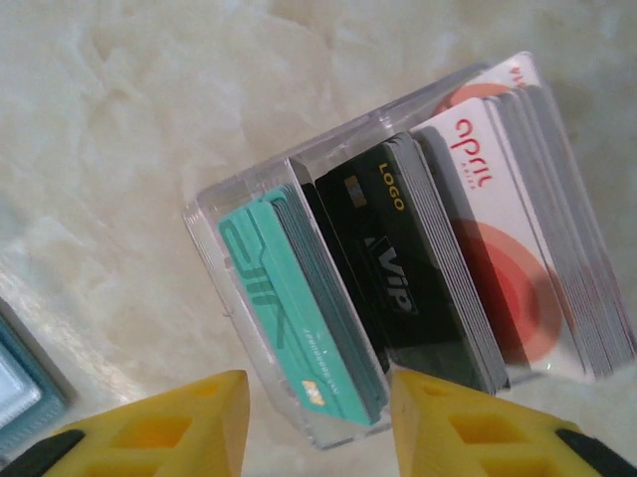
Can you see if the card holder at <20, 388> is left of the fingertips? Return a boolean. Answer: True
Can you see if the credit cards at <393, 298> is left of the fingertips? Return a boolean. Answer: False
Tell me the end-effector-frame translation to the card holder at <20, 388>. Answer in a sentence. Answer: Using the gripper's own axes, the move from the fingertips to the card holder at <20, 388> is 129 mm to the left, 57 mm down and 55 mm forward.
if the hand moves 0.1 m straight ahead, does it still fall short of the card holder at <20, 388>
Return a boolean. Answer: False
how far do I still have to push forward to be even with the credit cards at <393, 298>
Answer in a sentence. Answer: Looking down the gripper's axis, the fingertips are behind the credit cards at <393, 298> by 51 mm.
